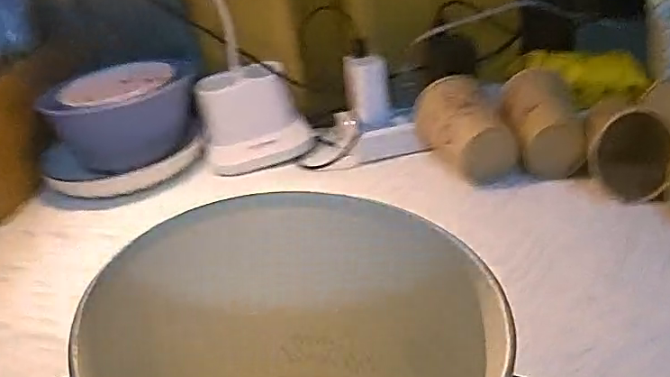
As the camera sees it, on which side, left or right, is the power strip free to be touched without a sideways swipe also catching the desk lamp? Right
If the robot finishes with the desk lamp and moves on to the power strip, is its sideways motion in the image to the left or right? Right
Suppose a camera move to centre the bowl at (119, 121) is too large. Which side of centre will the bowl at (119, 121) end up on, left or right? Right
